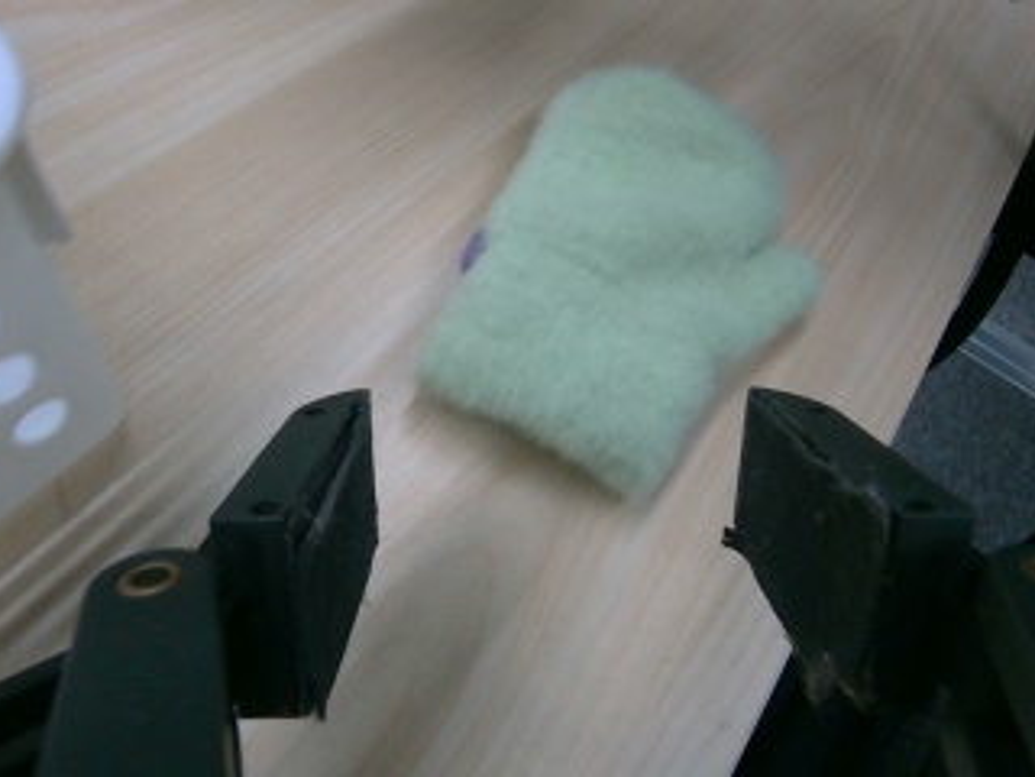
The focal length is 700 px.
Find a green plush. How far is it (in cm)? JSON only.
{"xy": [635, 283], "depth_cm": 16.7}
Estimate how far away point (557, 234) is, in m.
0.163
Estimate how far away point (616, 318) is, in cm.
16.2
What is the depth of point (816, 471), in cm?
8.1
